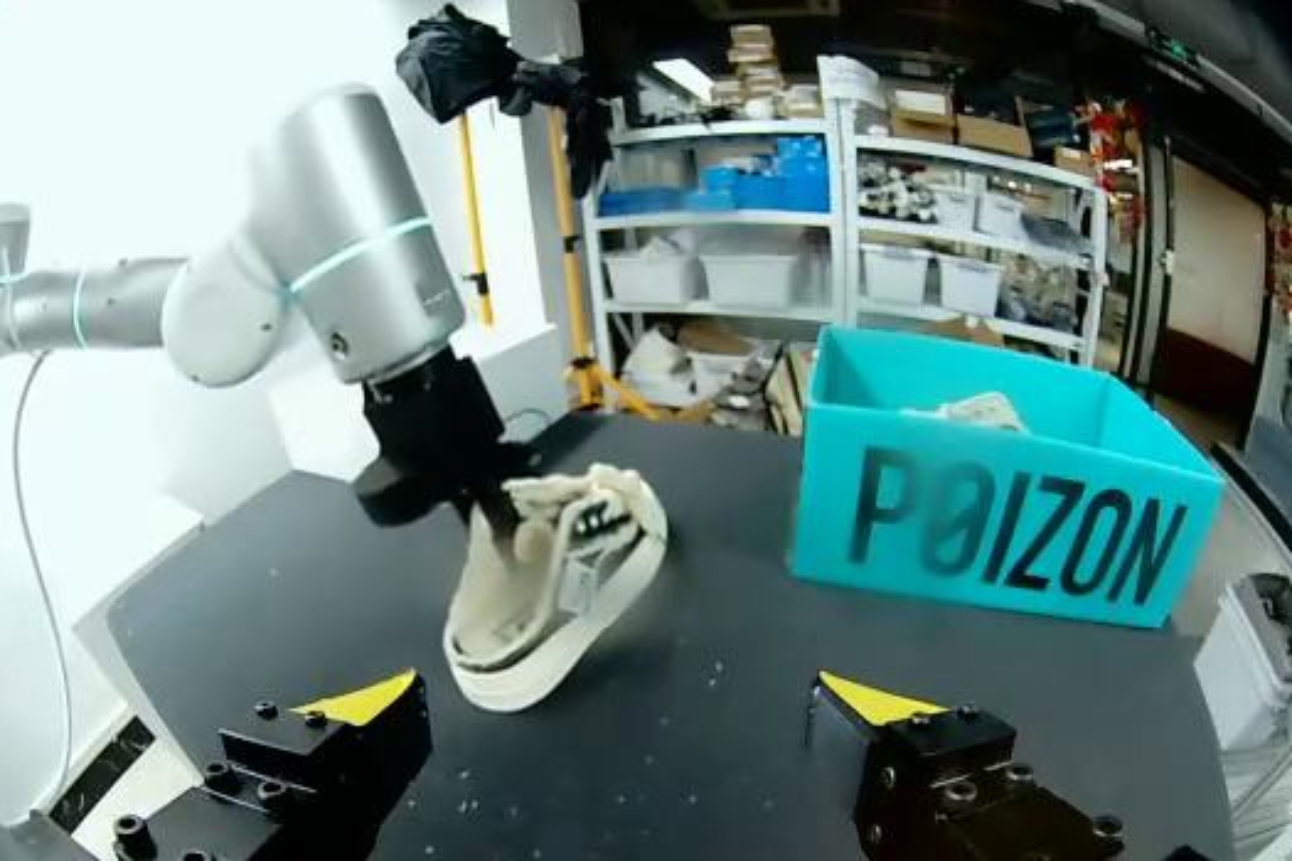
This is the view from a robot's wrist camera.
> To swap the places of the teal shoebox at <956, 522> and the shoe at <530, 608>, which way in the image must the shoe at <530, 608> move, right or left?
right
> If the shoe at <530, 608> had been mistakenly moved to exactly where the teal shoebox at <956, 522> is, which way would it need to go back in the image, right or left?
left
